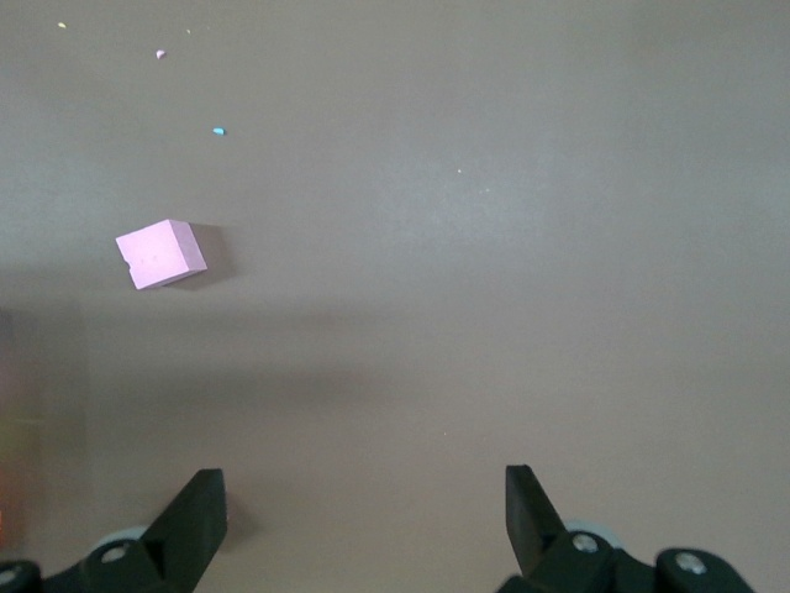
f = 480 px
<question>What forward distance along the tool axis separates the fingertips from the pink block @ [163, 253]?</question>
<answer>14.3 in</answer>
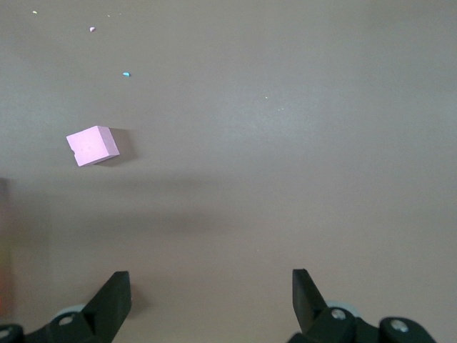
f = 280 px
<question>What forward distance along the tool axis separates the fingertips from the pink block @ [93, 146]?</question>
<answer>14.2 in</answer>
